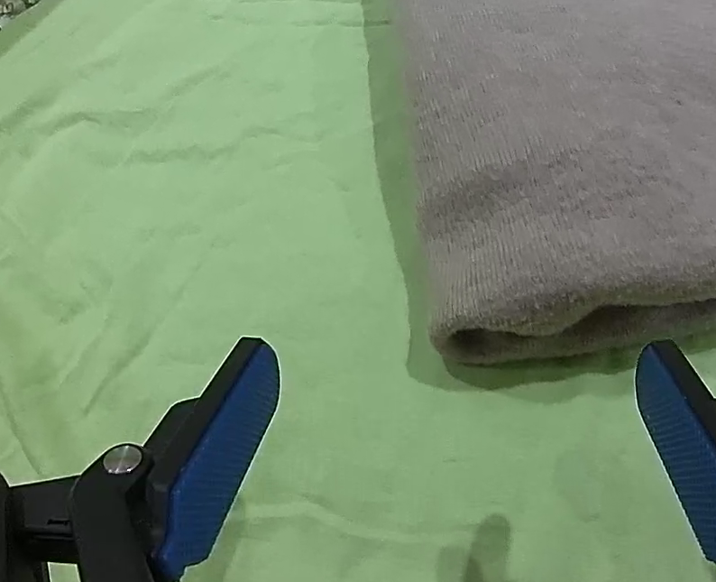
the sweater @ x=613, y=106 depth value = 7.3 in.
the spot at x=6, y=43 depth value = 14.1 in.
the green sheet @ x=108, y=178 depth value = 10.6 in.
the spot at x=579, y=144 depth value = 7.1 in.
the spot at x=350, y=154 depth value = 10.2 in.
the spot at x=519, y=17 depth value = 8.5 in.
